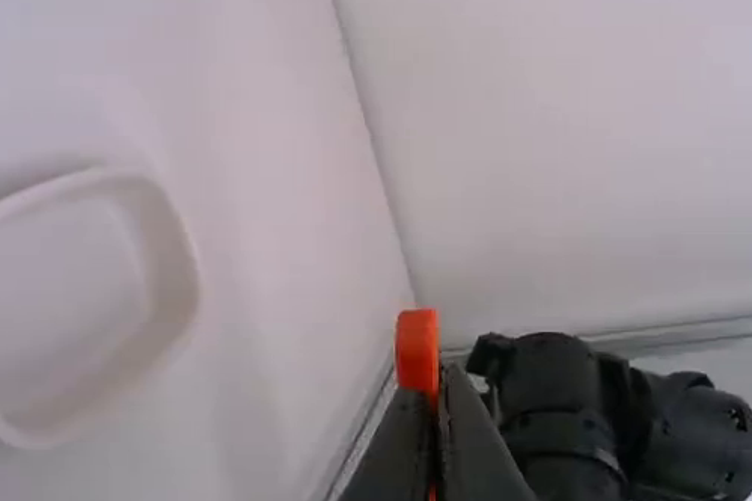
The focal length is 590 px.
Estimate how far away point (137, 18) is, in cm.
51.2
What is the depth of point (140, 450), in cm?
43.0
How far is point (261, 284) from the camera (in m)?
0.616
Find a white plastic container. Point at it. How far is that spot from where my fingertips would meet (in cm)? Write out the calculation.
Where the fingertips would meet: at (433, 403), depth ≈ 9.5 cm
White plastic container: at (67, 285), depth ≈ 39.4 cm
Ahead = object depth - fingertip depth = 39.4 - 9.5 = 29.9 cm
Right of the fingertips ≈ -24.6 cm
Down from the fingertips ≈ 3.0 cm
Straight-line distance = √(ahead² + right² + down²) = √(29.9² + (-24.6)² + 3.0²) = 38.8 cm
